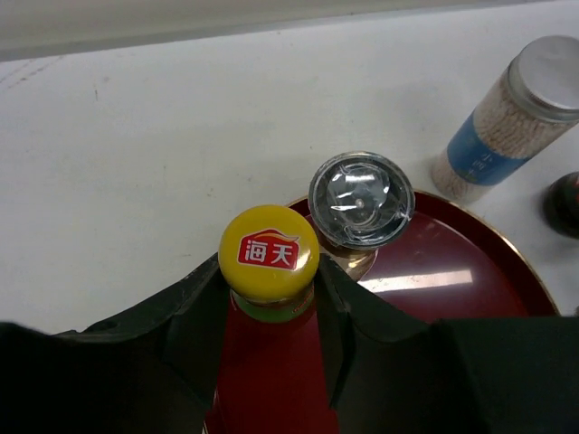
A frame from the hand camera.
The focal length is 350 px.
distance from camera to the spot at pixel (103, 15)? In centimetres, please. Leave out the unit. 42.1
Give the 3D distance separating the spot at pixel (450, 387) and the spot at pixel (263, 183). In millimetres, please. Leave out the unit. 336
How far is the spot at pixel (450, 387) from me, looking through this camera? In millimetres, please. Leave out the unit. 33
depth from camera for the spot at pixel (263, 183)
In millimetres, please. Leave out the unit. 362
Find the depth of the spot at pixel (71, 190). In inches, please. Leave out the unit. 14.5
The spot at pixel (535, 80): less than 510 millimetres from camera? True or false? true
